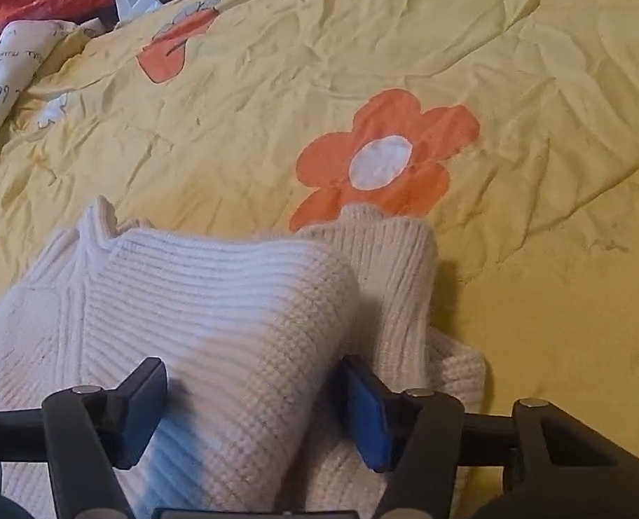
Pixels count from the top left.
(1) From this vantage point, how far off is the quilt at <543, 59> in meters?
Solution: 0.233 m
(2) closer one? the surface at <261, 33> / the surface at <502, 36>
Solution: the surface at <502, 36>
(3) How far back from the lens is the surface at <565, 75> in meters?
Solution: 0.220 m
